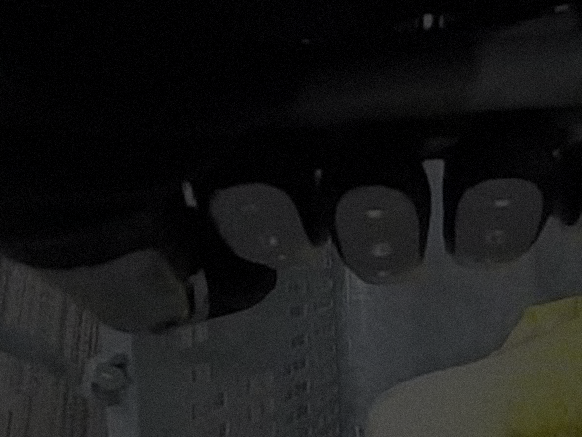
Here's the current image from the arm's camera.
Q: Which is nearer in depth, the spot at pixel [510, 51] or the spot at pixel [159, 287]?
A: the spot at pixel [510, 51]
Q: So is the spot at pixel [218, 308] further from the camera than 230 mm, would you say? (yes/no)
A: no
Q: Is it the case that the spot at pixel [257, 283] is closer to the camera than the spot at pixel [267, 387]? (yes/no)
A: yes
